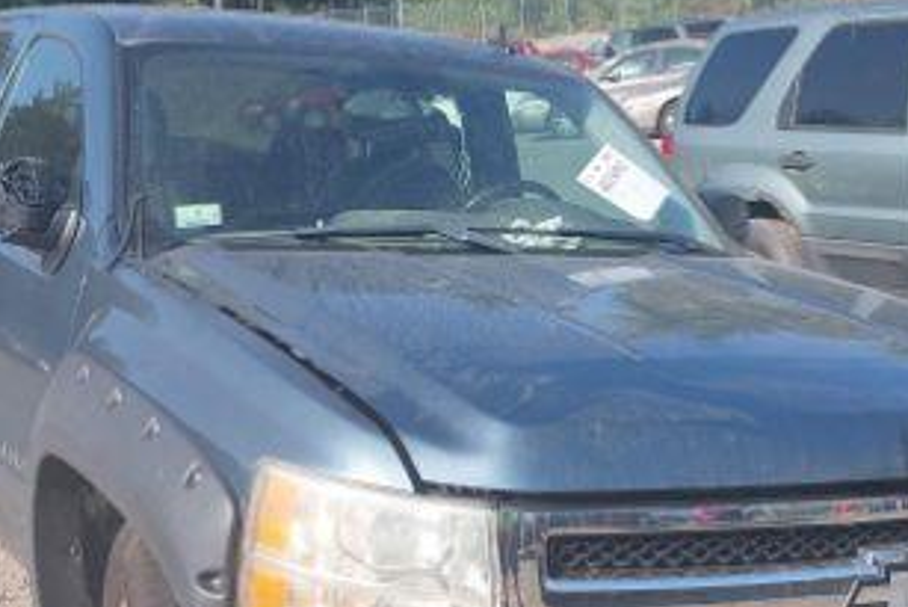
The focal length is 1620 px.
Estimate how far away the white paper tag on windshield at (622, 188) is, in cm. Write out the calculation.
Edges: (589, 160), (660, 208)
Physical span ≈ 23.3 cm
Span in pixels = √((660 − 589)² + (208 − 160)²) = 86 px
Distance = focal length × physical span / span in pixels = 1620 × 23.3 / 86 = 438.9 cm
